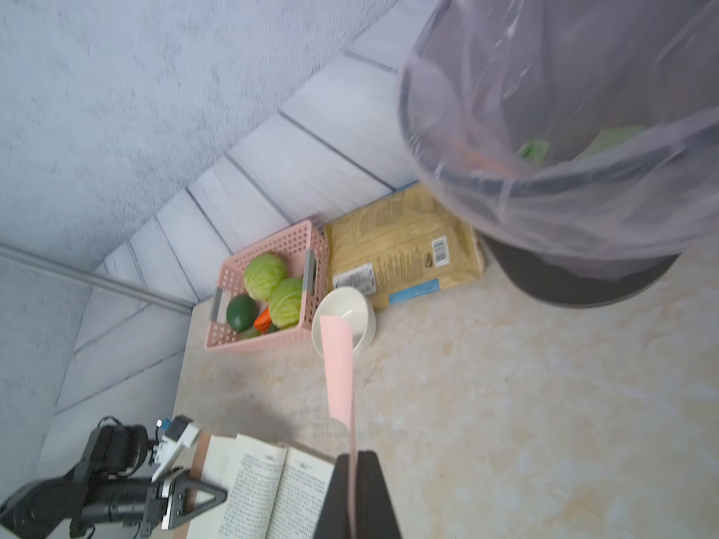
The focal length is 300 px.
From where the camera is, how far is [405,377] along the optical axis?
0.443 m

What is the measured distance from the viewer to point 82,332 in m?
0.734

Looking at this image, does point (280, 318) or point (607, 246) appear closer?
point (607, 246)

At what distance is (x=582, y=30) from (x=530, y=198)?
0.721 ft

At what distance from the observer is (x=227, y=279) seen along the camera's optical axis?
26.67 inches

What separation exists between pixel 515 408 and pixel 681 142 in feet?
0.994

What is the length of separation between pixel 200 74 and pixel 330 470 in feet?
1.853

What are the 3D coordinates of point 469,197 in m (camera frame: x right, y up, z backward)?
(0.072, 0.044, -0.201)

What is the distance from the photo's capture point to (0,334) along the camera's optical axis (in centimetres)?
66.9

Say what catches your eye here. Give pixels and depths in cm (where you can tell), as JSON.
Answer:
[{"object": "open book", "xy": [271, 490], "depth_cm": 46.9}, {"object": "pink sticky note", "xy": [336, 373]}, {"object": "black mesh bin", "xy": [579, 284]}]

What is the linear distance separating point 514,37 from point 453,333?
1.033ft

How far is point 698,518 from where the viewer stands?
0.257 meters

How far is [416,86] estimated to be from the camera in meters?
0.254

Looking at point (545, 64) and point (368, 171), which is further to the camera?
point (368, 171)

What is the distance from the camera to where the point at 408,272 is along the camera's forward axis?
0.487m

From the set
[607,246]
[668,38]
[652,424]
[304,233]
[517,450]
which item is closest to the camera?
[607,246]

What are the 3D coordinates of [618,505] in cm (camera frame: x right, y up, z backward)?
(24.4, -20.8, -28.4)

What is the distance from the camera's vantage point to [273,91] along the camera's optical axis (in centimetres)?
44.6
